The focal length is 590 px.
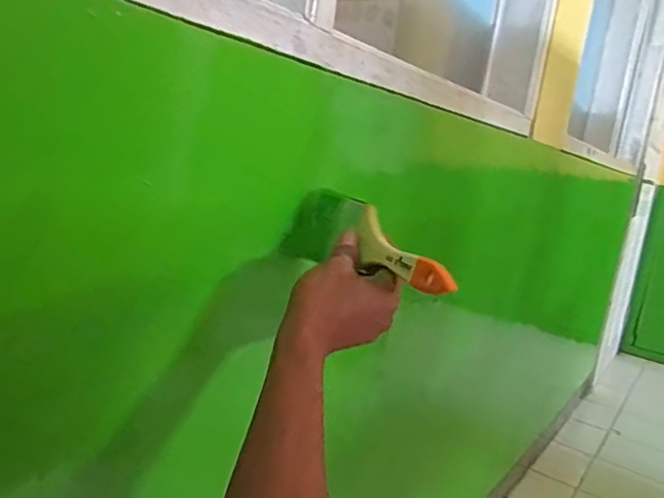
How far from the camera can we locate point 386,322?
51.2cm

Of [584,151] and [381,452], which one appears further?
[584,151]

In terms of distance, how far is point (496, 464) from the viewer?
1.636 metres

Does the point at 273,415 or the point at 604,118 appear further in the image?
the point at 604,118

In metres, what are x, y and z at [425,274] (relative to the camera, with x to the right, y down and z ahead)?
(0.075, 0.021, 0.478)

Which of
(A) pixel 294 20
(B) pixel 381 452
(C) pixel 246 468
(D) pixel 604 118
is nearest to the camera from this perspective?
(C) pixel 246 468

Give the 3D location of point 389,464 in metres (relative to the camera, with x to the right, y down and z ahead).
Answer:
(0.131, 0.494, 1.358)

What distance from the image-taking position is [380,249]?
1.700 feet

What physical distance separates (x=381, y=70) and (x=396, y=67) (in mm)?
21

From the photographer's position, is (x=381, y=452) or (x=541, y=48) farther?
(x=381, y=452)

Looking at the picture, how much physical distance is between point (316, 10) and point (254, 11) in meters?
0.094

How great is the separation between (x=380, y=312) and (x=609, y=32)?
2.227 metres

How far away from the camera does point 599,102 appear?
225.7 cm

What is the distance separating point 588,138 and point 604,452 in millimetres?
1273

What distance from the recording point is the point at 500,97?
128.5 centimetres

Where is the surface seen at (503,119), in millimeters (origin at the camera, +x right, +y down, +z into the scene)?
(320, -240, 1110)

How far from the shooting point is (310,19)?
584mm

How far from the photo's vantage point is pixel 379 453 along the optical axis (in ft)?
4.446

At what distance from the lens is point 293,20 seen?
0.559 metres

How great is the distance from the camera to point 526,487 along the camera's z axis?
1.900 meters

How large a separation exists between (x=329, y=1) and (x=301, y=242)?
0.248 meters

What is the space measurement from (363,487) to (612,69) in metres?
1.824

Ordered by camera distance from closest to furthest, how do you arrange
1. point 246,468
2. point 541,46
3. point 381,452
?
1. point 246,468
2. point 541,46
3. point 381,452
